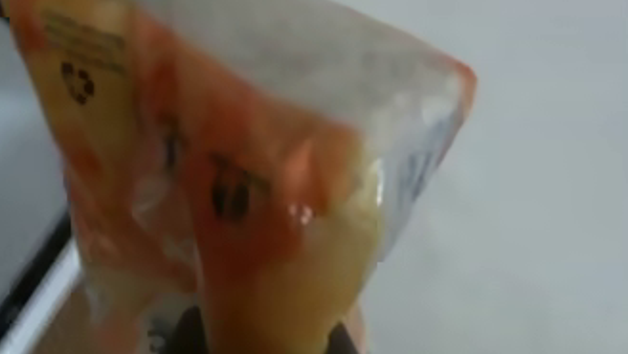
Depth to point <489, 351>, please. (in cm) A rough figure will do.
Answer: 32 centimeters
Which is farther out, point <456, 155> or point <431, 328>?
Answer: Point <431, 328>
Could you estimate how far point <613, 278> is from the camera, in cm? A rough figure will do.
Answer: 25 centimeters
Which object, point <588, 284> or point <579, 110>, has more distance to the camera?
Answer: Point <588, 284>
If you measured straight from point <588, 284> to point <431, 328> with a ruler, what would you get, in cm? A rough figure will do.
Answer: 8 centimeters
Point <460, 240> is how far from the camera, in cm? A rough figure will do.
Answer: 26 centimeters
